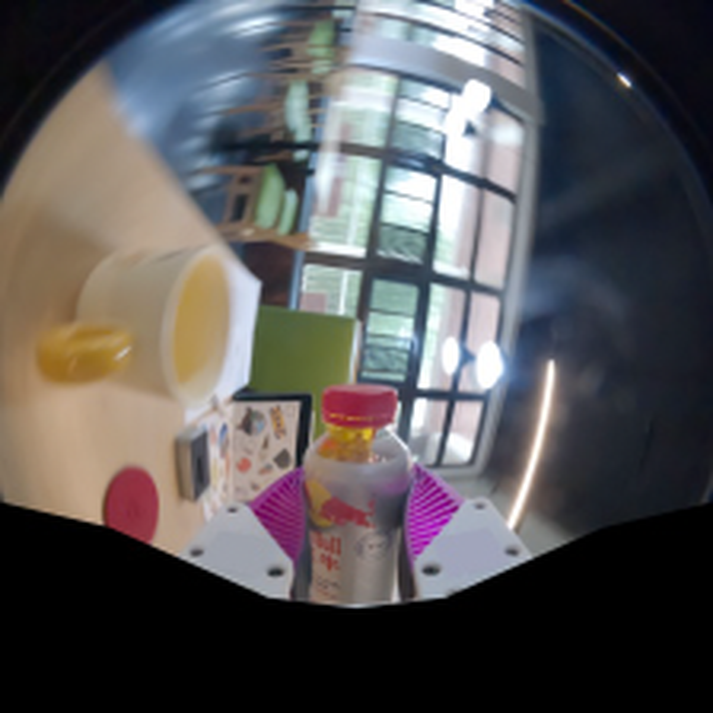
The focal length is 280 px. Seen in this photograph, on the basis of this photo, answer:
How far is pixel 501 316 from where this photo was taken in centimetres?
296.5

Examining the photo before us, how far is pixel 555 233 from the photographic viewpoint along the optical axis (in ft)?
6.929

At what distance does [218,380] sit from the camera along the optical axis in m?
0.200

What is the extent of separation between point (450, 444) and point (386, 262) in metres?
2.223

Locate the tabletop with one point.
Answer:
[71,230]

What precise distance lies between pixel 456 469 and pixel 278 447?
3010 millimetres

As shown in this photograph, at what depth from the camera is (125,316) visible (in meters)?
0.118

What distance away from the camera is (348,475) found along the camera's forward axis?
0.096 m

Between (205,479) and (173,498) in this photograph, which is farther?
(205,479)

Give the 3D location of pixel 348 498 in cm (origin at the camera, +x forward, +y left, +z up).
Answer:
(9.5, 0.4, -5.4)

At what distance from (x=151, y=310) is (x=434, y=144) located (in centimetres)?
344.1

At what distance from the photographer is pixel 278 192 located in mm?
1747

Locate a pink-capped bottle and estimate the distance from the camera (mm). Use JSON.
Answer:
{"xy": [354, 494], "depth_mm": 95}

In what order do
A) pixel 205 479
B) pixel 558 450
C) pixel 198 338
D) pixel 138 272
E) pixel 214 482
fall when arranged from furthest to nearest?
pixel 558 450 → pixel 214 482 → pixel 205 479 → pixel 198 338 → pixel 138 272

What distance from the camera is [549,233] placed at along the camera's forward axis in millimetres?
2217

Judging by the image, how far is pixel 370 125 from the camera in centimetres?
231.0

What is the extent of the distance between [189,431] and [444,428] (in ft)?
10.237

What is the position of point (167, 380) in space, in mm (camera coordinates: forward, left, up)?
(129, 108, -14)

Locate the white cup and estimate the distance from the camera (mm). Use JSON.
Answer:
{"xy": [160, 316], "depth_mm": 122}
